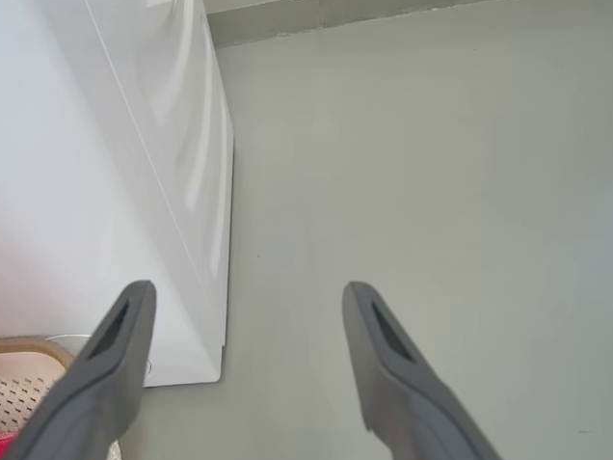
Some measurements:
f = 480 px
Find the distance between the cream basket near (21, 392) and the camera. 37.0 cm
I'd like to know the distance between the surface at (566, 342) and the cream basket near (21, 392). 48.0 cm
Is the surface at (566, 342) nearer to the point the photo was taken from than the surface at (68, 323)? nope
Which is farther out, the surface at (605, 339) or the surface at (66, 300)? the surface at (605, 339)
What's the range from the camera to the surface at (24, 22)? 18.9 cm
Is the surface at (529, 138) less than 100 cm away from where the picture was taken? yep
